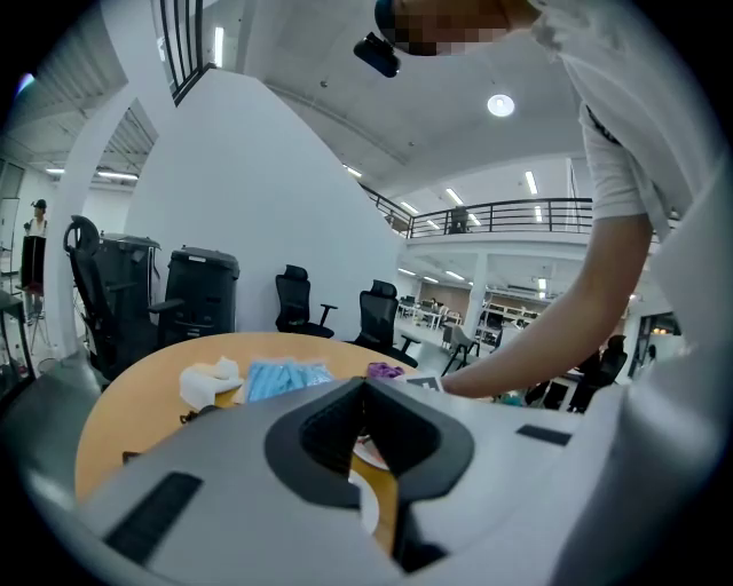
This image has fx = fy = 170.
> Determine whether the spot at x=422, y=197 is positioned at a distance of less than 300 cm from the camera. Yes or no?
no
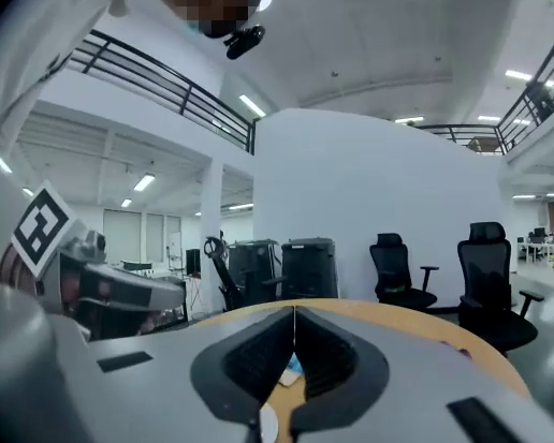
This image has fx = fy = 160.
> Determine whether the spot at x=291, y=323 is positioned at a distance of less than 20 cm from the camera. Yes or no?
yes
